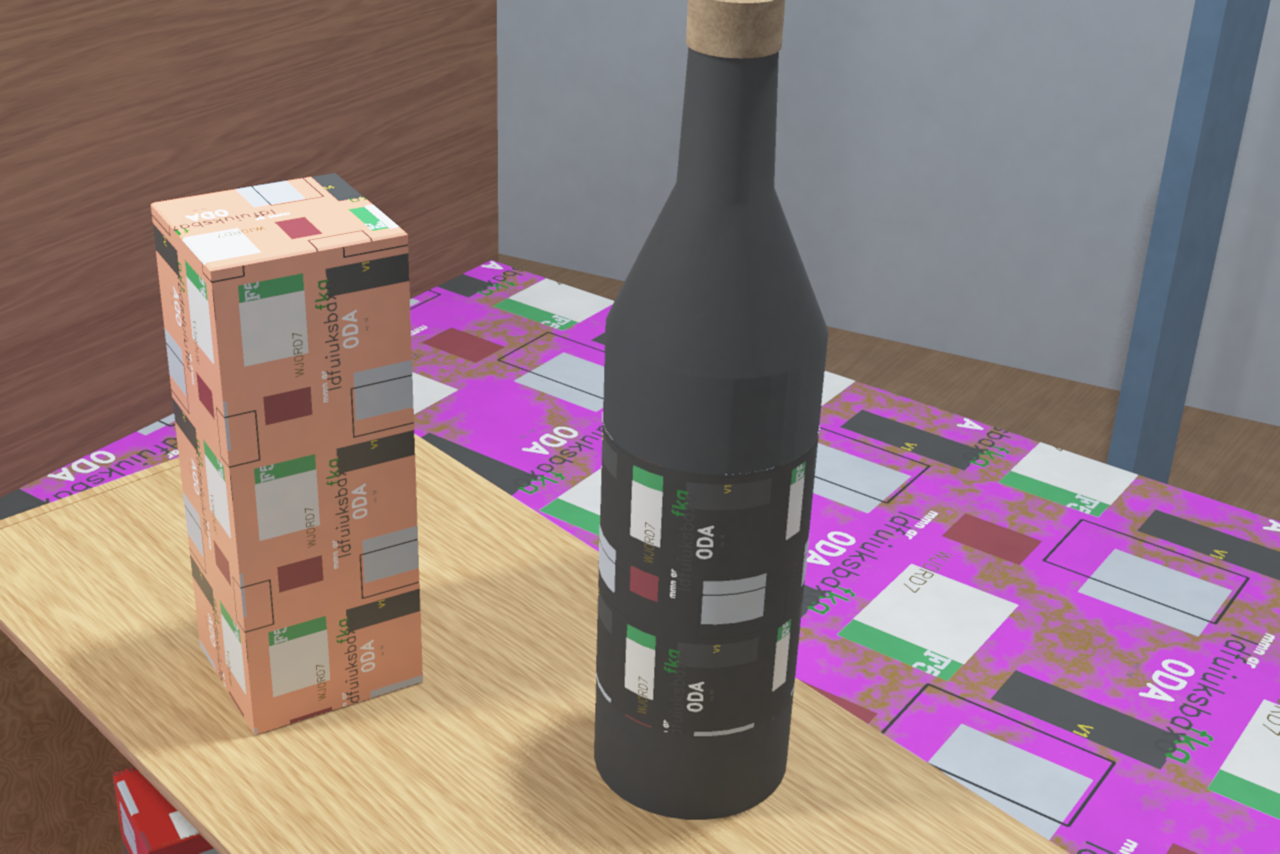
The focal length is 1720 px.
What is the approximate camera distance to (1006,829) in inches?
25.34

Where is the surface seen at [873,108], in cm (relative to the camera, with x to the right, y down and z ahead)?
(46.9, -63.9, 345.2)

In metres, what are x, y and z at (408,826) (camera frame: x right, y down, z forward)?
(-0.085, 0.147, 0.634)

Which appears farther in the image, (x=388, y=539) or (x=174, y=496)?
(x=174, y=496)

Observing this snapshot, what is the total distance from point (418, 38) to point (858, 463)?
0.57m

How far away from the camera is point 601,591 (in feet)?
2.05

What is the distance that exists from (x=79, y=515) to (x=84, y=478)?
0.61 meters

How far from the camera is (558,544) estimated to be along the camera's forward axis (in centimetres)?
80.4

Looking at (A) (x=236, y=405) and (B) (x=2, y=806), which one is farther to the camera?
(B) (x=2, y=806)

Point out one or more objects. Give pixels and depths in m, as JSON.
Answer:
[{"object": "bottle", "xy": [709, 453], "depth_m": 0.566}]

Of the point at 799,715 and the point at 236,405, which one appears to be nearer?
the point at 236,405

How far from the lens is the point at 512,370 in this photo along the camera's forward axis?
1.59m

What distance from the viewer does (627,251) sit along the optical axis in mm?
3844

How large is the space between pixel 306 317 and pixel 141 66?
0.83m

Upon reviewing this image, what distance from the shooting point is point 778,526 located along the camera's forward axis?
0.59 metres

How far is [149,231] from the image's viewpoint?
4.617 feet

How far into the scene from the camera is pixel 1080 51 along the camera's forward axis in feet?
10.60

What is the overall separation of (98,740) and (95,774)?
0.81 inches
